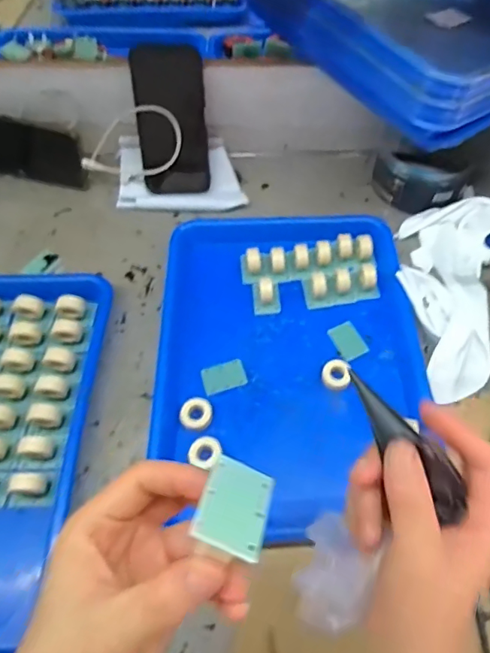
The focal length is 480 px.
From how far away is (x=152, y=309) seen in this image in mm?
531

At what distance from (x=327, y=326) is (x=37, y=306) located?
30.1 cm

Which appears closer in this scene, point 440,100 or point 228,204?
point 440,100

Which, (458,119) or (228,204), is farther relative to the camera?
(228,204)

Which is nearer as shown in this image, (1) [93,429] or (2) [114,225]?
(1) [93,429]

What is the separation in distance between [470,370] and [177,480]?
0.344m

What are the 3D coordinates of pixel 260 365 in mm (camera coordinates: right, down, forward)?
(17, 38, 485)

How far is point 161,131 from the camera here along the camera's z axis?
565 millimetres

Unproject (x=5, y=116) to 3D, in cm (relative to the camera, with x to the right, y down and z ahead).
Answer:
(-28.2, -25.1, 57.6)

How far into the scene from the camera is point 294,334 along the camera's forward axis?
0.500m

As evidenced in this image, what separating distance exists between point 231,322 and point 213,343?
3.2 centimetres

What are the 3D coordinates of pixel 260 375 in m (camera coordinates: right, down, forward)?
(0.017, 0.047, 0.480)

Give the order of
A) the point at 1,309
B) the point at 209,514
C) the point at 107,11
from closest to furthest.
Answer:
1. the point at 209,514
2. the point at 1,309
3. the point at 107,11

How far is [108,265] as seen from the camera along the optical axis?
0.561m

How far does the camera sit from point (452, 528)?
230mm

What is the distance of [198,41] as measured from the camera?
738 mm

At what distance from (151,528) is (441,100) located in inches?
15.03

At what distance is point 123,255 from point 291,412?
0.875 ft

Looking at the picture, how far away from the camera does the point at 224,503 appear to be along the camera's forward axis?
198 millimetres

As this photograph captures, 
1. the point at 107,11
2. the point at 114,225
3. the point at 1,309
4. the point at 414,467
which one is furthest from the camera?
the point at 107,11

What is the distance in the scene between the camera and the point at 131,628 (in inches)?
7.57

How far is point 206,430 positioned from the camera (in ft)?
1.482

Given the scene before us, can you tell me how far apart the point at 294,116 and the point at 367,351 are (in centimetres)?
33.3
